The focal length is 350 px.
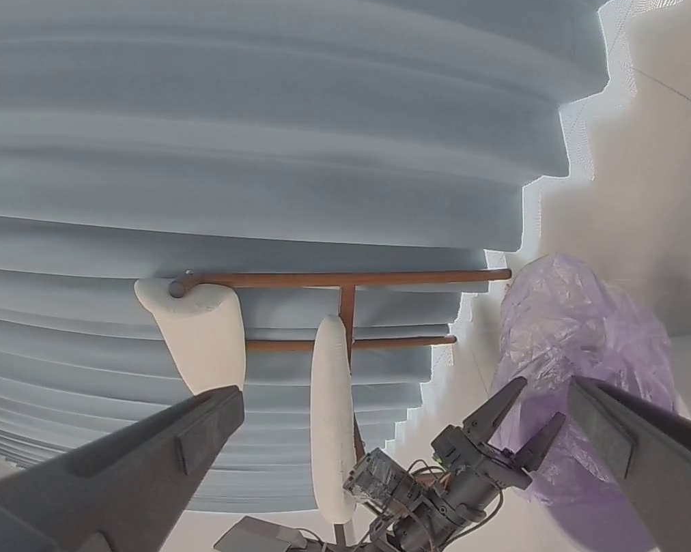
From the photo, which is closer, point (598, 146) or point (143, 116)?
point (143, 116)

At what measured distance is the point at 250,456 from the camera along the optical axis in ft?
5.05

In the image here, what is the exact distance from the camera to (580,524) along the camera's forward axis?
286 millimetres

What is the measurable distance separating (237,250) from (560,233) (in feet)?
2.06

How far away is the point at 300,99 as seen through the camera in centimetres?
45.1

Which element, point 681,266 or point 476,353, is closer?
point 681,266

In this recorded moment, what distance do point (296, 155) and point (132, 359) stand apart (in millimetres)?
774

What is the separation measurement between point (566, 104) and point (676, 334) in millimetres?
437

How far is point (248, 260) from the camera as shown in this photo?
0.69m

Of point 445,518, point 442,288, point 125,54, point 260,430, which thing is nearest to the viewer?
point 445,518

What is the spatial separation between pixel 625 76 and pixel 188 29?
67.4 cm

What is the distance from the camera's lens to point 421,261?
0.76m

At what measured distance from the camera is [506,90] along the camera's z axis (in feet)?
1.63

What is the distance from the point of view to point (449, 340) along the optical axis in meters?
1.04

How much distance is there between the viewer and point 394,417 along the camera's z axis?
132.1cm

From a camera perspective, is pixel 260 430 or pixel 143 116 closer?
pixel 143 116

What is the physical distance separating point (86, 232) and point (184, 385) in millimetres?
549

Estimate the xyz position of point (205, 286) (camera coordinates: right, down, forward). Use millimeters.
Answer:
(-251, 23, 631)

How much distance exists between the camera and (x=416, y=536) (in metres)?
0.32

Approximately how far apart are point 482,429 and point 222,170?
52.7 centimetres

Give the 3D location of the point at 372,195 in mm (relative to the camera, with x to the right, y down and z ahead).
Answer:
(47, -143, 621)

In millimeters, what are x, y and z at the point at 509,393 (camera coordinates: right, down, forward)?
(145, 111, 298)

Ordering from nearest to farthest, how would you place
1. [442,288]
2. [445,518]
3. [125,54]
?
[445,518], [125,54], [442,288]
